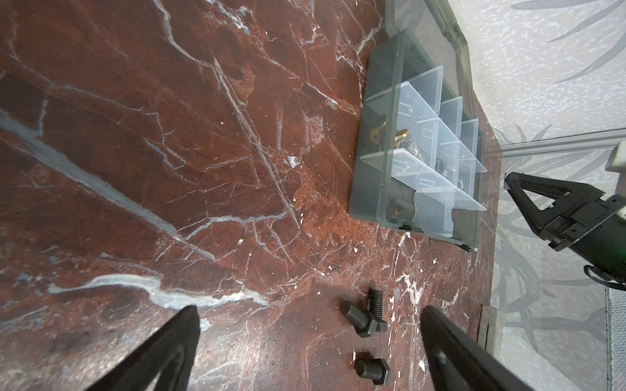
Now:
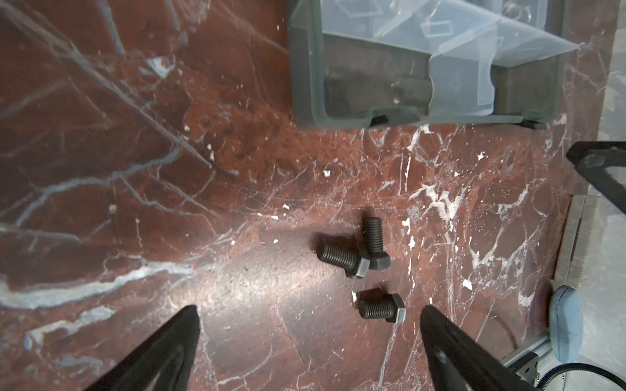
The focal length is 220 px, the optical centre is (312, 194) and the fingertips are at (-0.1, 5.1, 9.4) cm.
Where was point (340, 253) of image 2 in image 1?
[358, 312]
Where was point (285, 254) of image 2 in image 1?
[321, 306]
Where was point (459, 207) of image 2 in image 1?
[421, 296]
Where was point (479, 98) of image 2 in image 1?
[444, 226]
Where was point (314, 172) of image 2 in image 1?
[349, 247]
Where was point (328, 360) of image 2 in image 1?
out of view
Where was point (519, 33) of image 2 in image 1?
[461, 195]
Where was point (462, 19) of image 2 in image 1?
[439, 182]
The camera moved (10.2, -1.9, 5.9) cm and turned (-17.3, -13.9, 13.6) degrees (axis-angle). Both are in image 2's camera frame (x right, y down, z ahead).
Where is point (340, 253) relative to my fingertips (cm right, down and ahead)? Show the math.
In image 1: (358, 312)
Lens distortion: small
Corrected for the turn = (358, 312) rotated by (17.3, 13.9, -13.6) degrees = (429, 224)
Disparity in x = 429 - 340 = 89 px
Pixels from centre = 429 - 312 = 117 px
Depth = (focal length * move right - pixels from centre * move ahead) / disparity = (220 * 10.2 - 117 * 5.9) / 89 = (2244 - 690.3) / 89 = 1553.7 / 89 = 17.5 cm
Right of the camera ≈ 2.3 cm
Down from the camera ≈ 4.3 cm
From the fingertips = (right, down, depth) - fingertips = (2.3, 4.3, 17.5) - (-0.1, 5.1, 9.4) = (2.4, -0.8, 8.1) cm
Would the fingertips close on that exact spot? no
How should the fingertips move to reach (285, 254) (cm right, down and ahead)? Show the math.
In image 1: (321, 306)
Lens distortion: small
Corrected for the turn = (321, 306) rotated by (17.3, 13.9, -13.6) degrees = (390, 224)
Disparity in x = 390 - 285 = 105 px
Pixels from centre = 390 - 312 = 78 px
Depth = (focal length * move right - pixels from centre * move ahead) / disparity = (220 * 10.2 - 78 * 5.9) / 105 = (2244 - 460.2) / 105 = 1783.8 / 105 = 17.0 cm
Right of the camera ≈ -2.0 cm
Down from the camera ≈ 4.4 cm
From the fingertips = (right, down, depth) - fingertips = (-2.0, 4.4, 17.0) - (-0.1, 5.1, 9.4) = (-1.9, -0.7, 7.6) cm
Would the fingertips close on that exact spot? no
